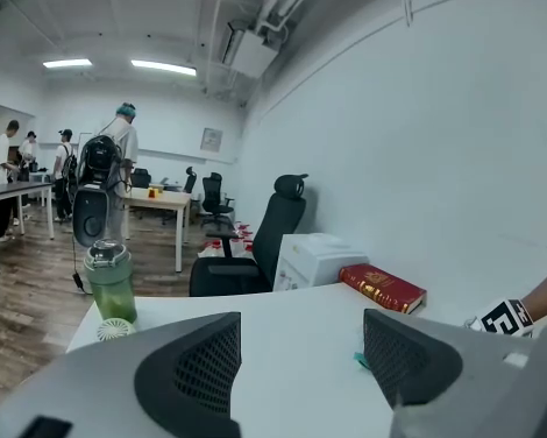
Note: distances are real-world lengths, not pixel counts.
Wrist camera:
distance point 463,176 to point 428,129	231 millimetres
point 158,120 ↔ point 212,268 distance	4617 millimetres
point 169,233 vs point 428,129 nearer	Point 428,129
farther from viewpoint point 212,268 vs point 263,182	Point 263,182
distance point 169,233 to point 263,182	2023 millimetres
